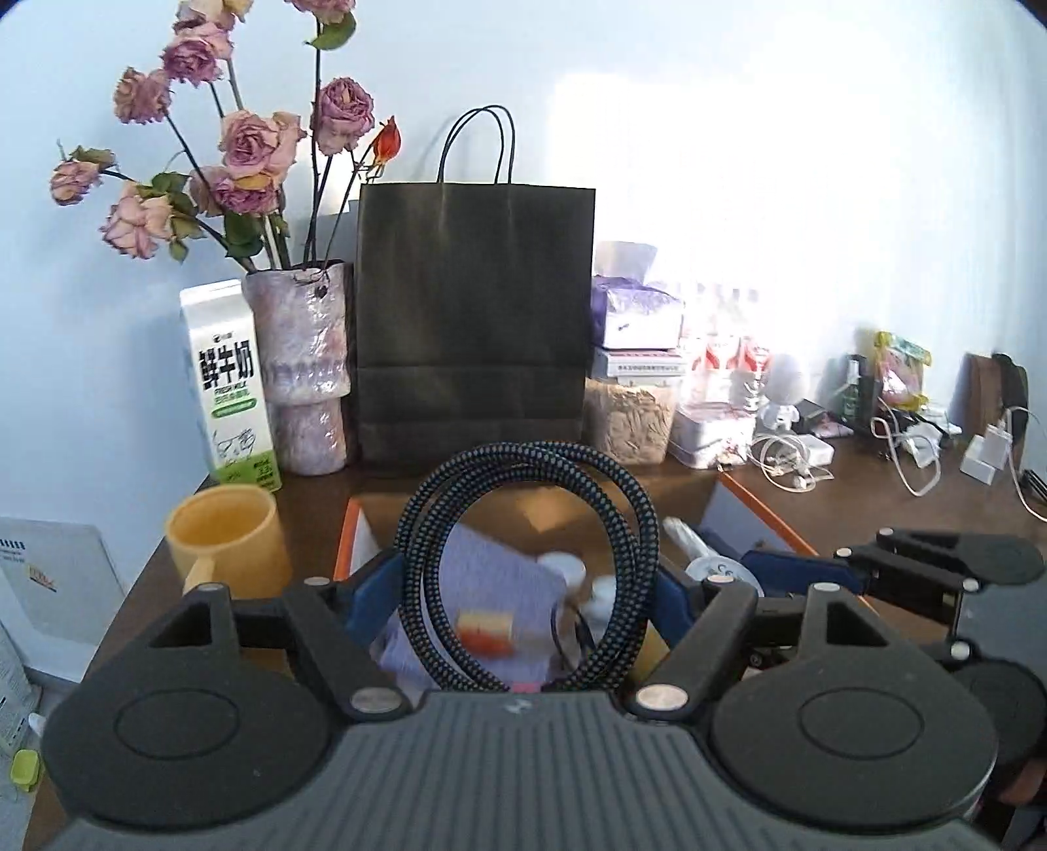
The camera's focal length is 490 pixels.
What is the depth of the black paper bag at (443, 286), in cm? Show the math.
Real span ≈ 24.8 cm
Opposite edges: (354, 285), (589, 290)
Span in pixels = √((589 − 354)² + (290 − 285)²) = 235 px
Distance from the camera = focal length × real span ÷ span in pixels = 490 × 24.8 ÷ 235 = 51.7 cm
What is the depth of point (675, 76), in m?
0.514
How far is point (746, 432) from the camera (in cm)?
59.9
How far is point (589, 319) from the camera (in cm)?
51.6
